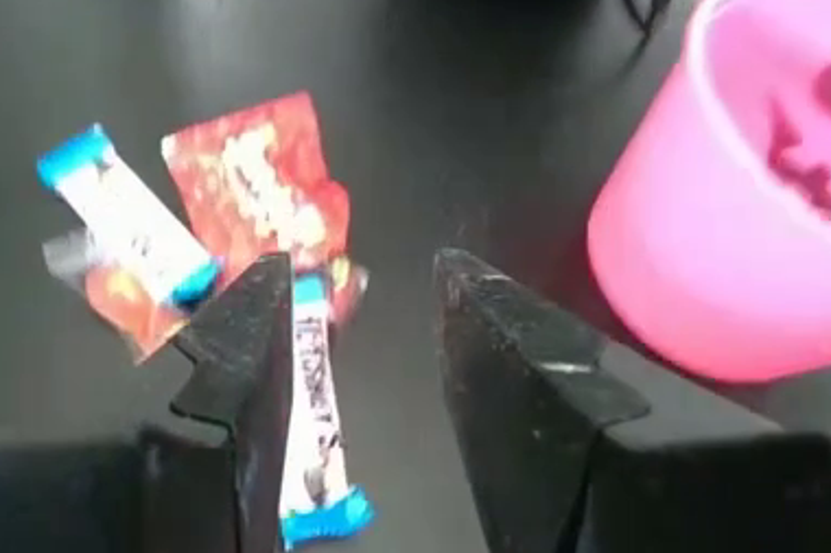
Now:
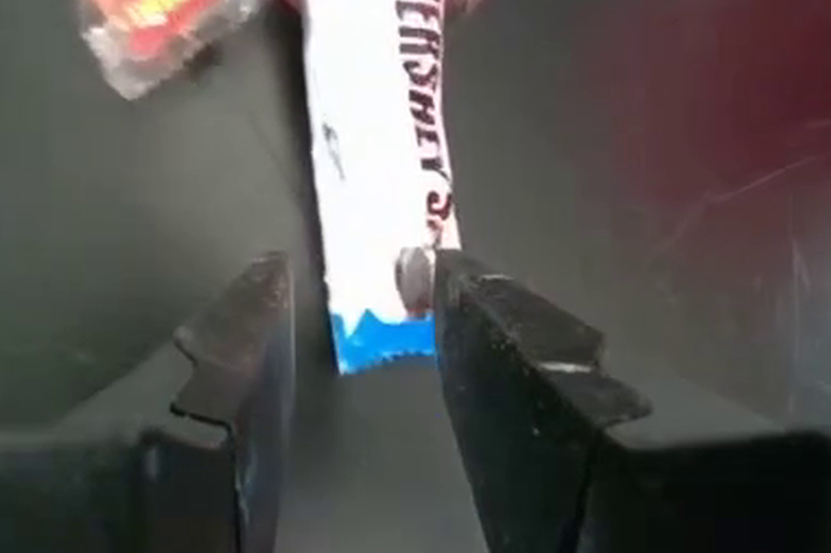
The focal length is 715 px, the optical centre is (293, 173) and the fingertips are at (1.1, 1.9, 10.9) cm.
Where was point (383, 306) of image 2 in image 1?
[298, 501]
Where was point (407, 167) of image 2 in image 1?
[306, 420]
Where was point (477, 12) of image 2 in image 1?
[348, 329]
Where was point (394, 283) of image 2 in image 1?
[303, 488]
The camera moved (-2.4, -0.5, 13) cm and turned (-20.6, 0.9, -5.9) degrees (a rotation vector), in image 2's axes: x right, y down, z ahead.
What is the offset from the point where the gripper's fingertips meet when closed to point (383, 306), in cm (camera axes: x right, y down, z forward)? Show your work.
Same point in image 1: (298, 501)
Lens distortion: small
Without the rotation = (298, 501) rotated by (20.6, -0.9, 5.9) degrees = (269, 222)
Parallax in x = 269 - 383 = -114 px
Pixels from centre = 269 - 293 = -24 px
Depth = (focal length · move right - pixels from centre · move ahead) / parallax = (715 · (-2.4) - (-24) · 13) / (-114) = (-1716 - (-312)) / (-114) = -1404 / (-114) = 12.3 cm
Right of the camera = (x - centre x) · depth / focal length = (383 - 293) · 12.3 / 715 = 1.5 cm
Down from the camera = (y - centre y) · depth / focal length = (306 - 173) · 12.3 / 715 = 2.3 cm
From the fingertips = (right, down, depth) - fingertips = (1.5, 2.3, 12.3) - (1.1, 1.9, 10.9) = (0.4, 0.4, 1.4) cm
Between the fingers? maybe
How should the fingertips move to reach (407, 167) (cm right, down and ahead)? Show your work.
Same point in image 1: (306, 420)
Lens distortion: small
Without the rotation = (306, 420) rotated by (20.6, -0.9, 5.9) degrees = (283, 154)
Parallax in x = 283 - 407 = -124 px
Pixels from centre = 283 - 293 = -10 px
Depth = (focal length · move right - pixels from centre · move ahead) / parallax = (715 · (-2.4) - (-10) · 13) / (-124) = (-1716 - (-130)) / (-124) = -1586 / (-124) = 12.8 cm
Right of the camera = (x - centre x) · depth / focal length = (407 - 293) · 12.8 / 715 = 2.0 cm
Down from the camera = (y - centre y) · depth / focal length = (167 - 173) · 12.8 / 715 = -0.1 cm
From the fingertips = (right, down, depth) - fingertips = (2.0, -0.1, 12.8) - (1.1, 1.9, 10.9) = (0.9, -2.0, 1.9) cm
Between the fingers? no
